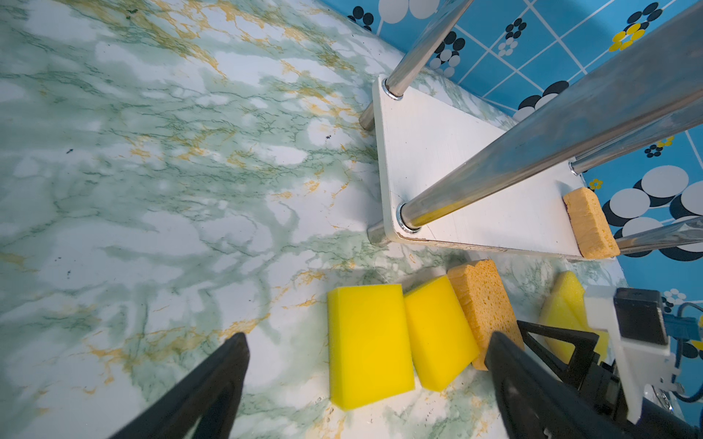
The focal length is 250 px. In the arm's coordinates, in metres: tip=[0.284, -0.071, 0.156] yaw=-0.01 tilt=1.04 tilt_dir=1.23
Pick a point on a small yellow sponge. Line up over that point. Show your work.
Small yellow sponge: at (443, 343)
Spot straight below the gripper: (280, 345)
Offset right in the image ≈ 0.160 m
Offset up in the image ≈ -0.001 m
Image right, in the arm's axes = (cos(yaw), sin(yaw)) = (cos(-0.01), sin(-0.01)) = (1.000, -0.010)
Image up, in the arm's axes = (-sin(yaw), cos(yaw)) = (0.010, 1.000)
Move = offset right * image right + offset up * image up = 0.160 * (1.000, -0.010) + (-0.001) * (0.010, 1.000) = (0.160, -0.003) m
Goal = tip + move = (0.284, -0.071) + (0.160, -0.003) = (0.444, -0.074) m
Length of the move = sqrt(0.160^2 + (-0.003)^2) = 0.160 m
Lined up before the move (within 0.02 m)? 0.160 >= 0.02, so no
